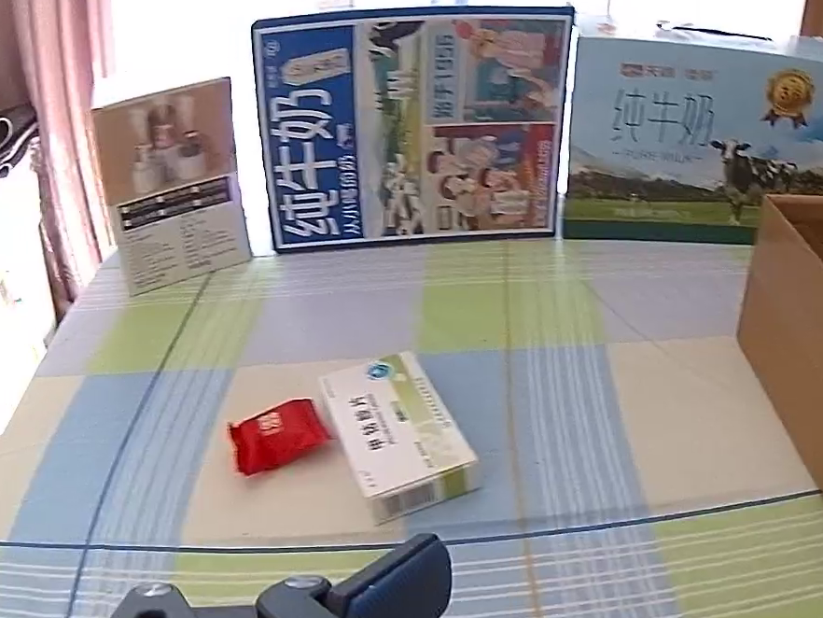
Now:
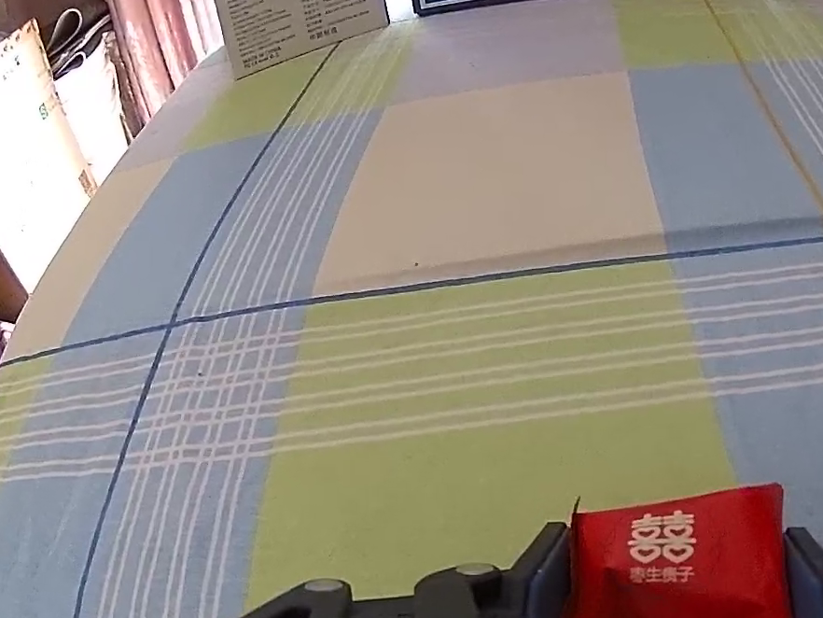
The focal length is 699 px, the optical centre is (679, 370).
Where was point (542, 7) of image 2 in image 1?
[374, 256]
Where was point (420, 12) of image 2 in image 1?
[278, 251]
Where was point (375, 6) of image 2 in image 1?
[241, 244]
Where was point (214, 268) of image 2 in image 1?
[114, 504]
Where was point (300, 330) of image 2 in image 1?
[172, 572]
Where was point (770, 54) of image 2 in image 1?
[535, 336]
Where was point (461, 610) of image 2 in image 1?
on the gripper
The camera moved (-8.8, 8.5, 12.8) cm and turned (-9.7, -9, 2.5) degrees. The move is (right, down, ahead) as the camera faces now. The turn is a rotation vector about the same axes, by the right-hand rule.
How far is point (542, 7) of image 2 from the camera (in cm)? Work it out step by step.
In image 1: (374, 256)
Lens distortion: too large to triangulate
Depth ≈ 47.4 cm
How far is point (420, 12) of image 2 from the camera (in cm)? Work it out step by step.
In image 1: (278, 251)
Lens distortion: too large to triangulate
Depth ≈ 47.0 cm
